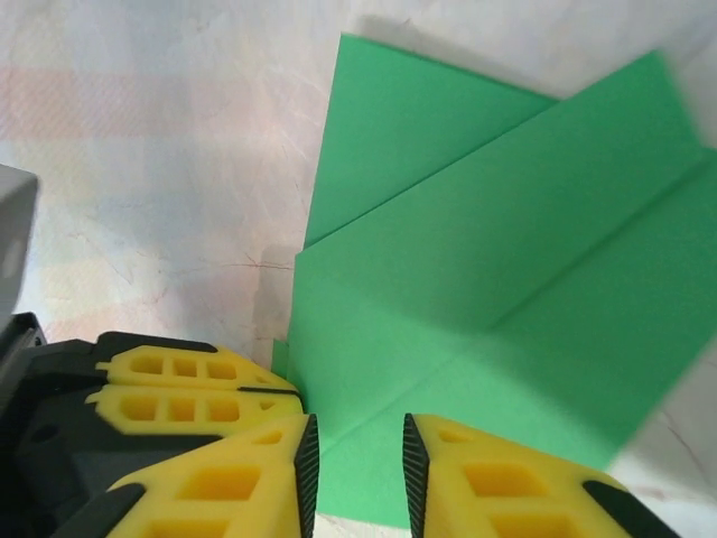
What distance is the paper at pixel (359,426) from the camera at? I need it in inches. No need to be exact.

around 6 in

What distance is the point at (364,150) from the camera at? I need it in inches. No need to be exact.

around 4 in

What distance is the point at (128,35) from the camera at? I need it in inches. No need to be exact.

around 7 in

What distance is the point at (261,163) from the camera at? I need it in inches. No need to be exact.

around 6 in

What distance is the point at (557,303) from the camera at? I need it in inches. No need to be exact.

around 4 in

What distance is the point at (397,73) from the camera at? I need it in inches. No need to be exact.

around 4 in

